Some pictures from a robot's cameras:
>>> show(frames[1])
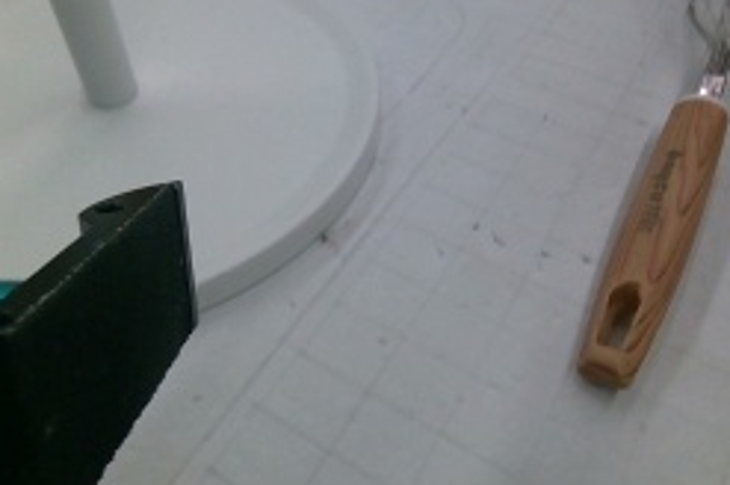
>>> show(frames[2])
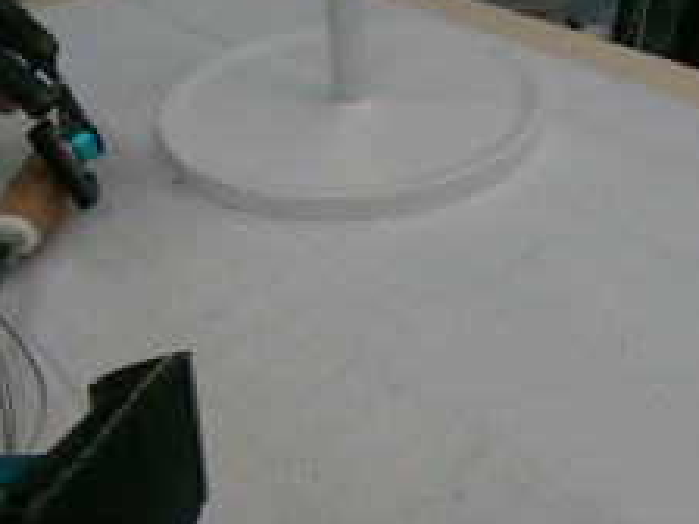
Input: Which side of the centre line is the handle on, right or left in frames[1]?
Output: right
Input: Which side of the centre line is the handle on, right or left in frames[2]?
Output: left
